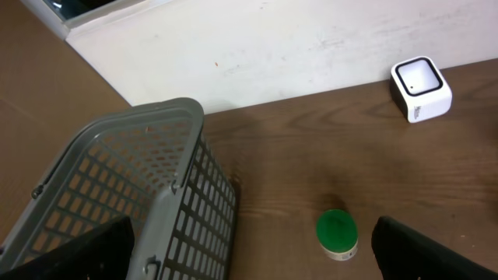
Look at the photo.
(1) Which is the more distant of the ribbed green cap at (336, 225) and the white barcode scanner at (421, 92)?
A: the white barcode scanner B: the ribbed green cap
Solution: A
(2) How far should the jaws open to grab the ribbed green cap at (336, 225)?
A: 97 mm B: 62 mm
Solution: B
